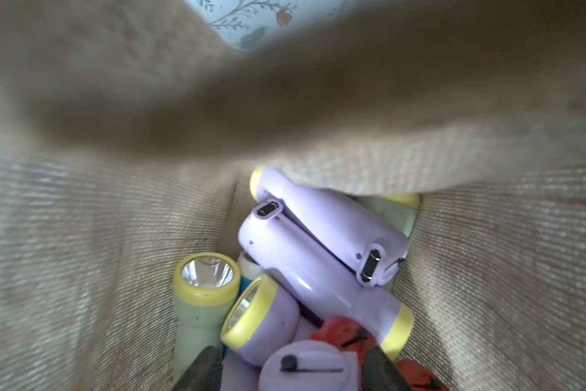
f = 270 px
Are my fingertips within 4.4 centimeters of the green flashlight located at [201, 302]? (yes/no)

No.

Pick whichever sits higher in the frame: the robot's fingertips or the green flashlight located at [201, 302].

In the frame, the green flashlight located at [201, 302] appears higher than the robot's fingertips.

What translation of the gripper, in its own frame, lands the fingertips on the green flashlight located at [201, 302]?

The gripper should go 2.5 inches left, 1.6 inches down and 2.7 inches forward.

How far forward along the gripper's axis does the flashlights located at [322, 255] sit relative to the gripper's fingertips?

Around 3.0 inches forward.

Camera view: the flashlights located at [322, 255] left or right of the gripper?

Right.

